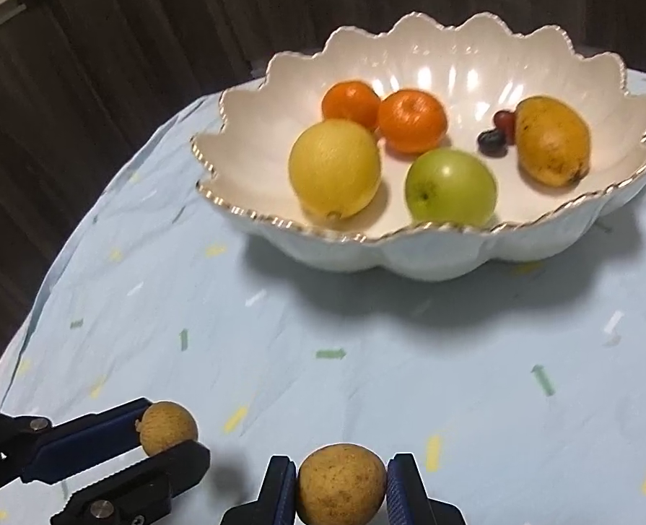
range offset the surface at 24,97 behind the surface at 515,482	0.53 m
more distant: the surface at 517,339 or the surface at 255,111	the surface at 255,111
line length the surface at 255,111 to the surface at 404,267	0.19 m
